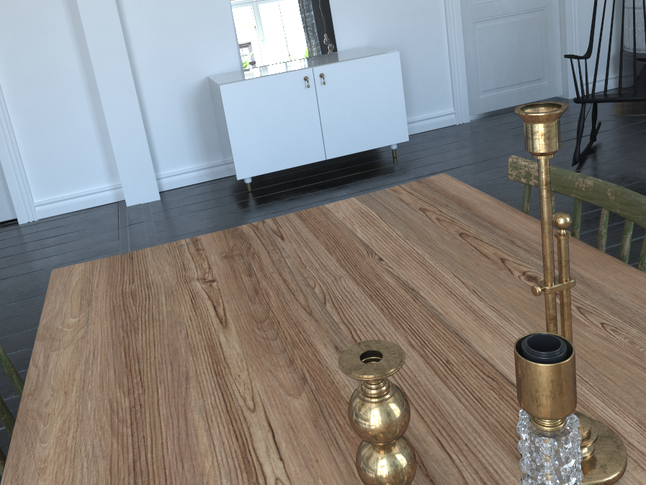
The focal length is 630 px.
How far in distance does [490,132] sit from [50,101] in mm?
3064

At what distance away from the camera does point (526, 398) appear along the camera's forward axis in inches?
17.3

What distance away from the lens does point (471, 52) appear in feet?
16.0

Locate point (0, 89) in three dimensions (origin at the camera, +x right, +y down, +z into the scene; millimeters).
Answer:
(-2038, -961, 3872)

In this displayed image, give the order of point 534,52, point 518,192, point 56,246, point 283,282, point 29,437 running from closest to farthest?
point 29,437, point 283,282, point 518,192, point 56,246, point 534,52

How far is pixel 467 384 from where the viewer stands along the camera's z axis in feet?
2.96

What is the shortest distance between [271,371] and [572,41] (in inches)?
192

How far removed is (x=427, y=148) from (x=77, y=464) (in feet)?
12.8

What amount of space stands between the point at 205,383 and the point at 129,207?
3.42 meters

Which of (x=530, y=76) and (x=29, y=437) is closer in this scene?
(x=29, y=437)

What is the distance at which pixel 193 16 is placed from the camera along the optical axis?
13.4 feet

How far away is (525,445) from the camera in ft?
1.49

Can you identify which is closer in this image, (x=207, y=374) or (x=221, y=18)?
(x=207, y=374)

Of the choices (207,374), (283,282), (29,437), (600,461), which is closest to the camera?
(600,461)

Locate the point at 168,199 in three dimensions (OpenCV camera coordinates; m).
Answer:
(-1.04, -0.29, 4.24)

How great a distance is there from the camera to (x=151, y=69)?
4.13 metres

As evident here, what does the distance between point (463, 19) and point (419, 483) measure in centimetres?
456

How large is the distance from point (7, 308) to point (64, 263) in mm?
468

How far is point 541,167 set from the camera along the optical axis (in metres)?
0.62

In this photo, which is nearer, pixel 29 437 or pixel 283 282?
pixel 29 437

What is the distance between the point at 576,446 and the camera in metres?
0.45

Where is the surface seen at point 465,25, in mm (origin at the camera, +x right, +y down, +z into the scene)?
(1108, -1673, 4771)

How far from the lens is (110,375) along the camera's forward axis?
104 cm
